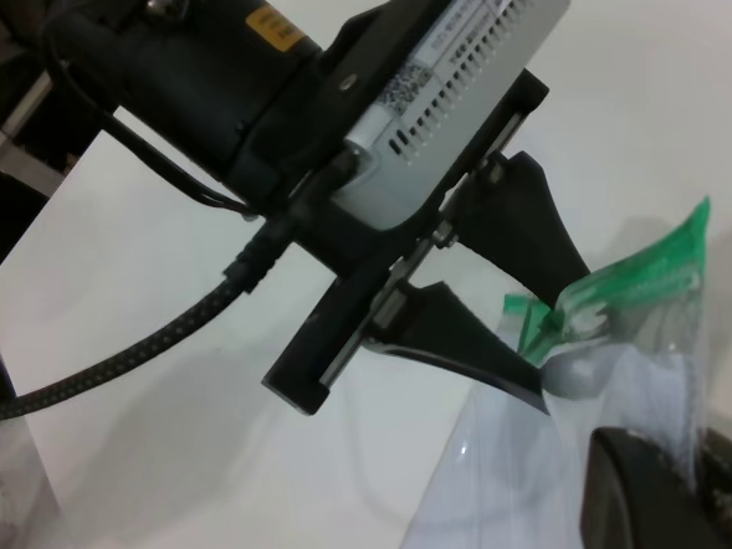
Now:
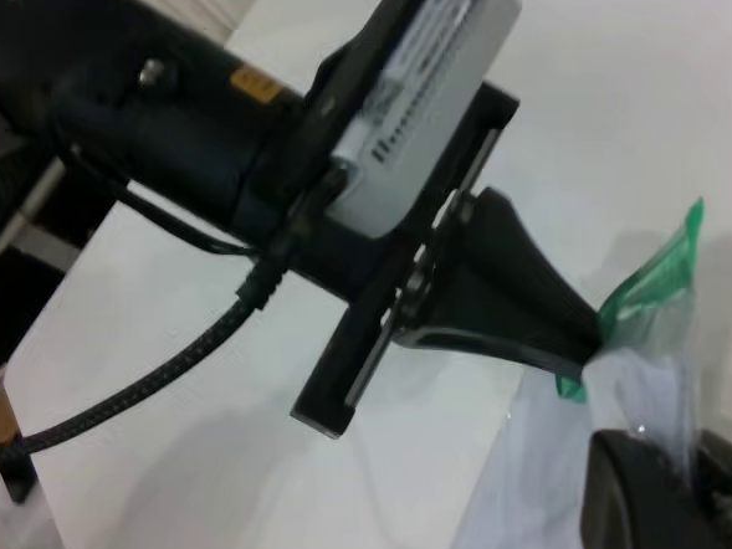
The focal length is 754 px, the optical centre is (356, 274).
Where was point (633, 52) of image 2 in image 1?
[658, 6]
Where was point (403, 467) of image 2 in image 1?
[389, 421]
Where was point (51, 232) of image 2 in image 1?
[32, 154]
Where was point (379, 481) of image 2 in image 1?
[364, 433]
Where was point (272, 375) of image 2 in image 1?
[259, 319]
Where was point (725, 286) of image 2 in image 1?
out of view
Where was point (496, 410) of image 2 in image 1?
hidden
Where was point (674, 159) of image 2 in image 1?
[693, 123]
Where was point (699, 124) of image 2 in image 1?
[722, 88]
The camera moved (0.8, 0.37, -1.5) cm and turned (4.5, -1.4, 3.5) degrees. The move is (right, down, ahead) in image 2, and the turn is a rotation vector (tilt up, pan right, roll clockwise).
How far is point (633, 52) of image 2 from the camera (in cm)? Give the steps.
In image 1: (658, 6)
Lens distortion: small
With the camera's turn undone = (658, 6) rotated by (-4.5, 1.4, -3.5) degrees = (657, 51)
Shift in x = 657 - 633 = 24 px
Pixels from centre = 657 - 356 = 301 px
Depth = (focal length * move right - pixels from centre * move ahead) / shift = (754 * 0.8 - 301 * (-1.5)) / 24 = (603.2 - (-451.5)) / 24 = 1054.7 / 24 = 43.9 cm
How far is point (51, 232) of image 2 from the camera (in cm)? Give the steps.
In image 1: (32, 154)
Lens distortion: small
With the camera's turn undone = (32, 154) rotated by (-4.5, 1.4, -3.5) degrees = (51, 234)
Shift in y = 234 - 232 = 2 px, too small to triangulate
Depth by eye ≈ 120.6 cm
